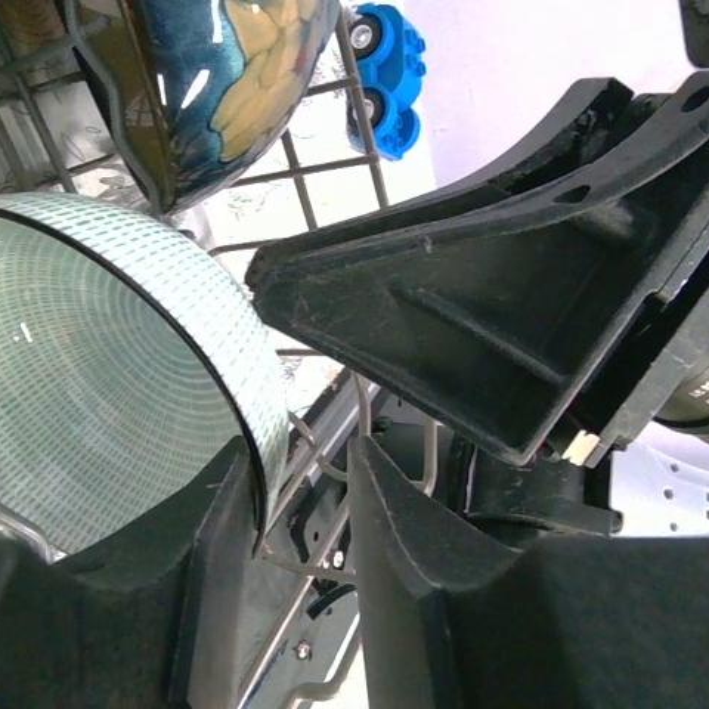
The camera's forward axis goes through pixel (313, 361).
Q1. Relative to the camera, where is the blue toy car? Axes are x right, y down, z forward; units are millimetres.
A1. [48, -207, 412]

